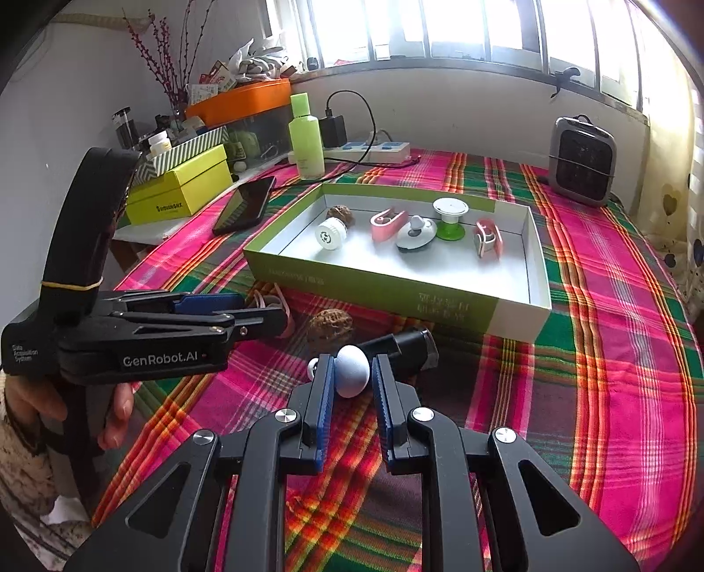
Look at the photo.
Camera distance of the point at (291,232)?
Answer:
The point at (291,232) appears at a camera distance of 279 mm.
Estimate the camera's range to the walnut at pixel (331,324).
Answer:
From the viewpoint of this photo, the walnut at pixel (331,324) is 163 mm away.
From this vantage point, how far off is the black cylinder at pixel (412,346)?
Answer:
The black cylinder at pixel (412,346) is at a depth of 148 mm.
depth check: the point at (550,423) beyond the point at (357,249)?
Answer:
nope
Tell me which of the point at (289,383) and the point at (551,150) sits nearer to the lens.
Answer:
In the depth comparison of the point at (289,383) and the point at (551,150), the closer one is the point at (289,383).
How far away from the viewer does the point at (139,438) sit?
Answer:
The camera is separated from the point at (139,438) by 136 mm.
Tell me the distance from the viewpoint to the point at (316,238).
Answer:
The photo places the point at (316,238) at a depth of 260 mm.
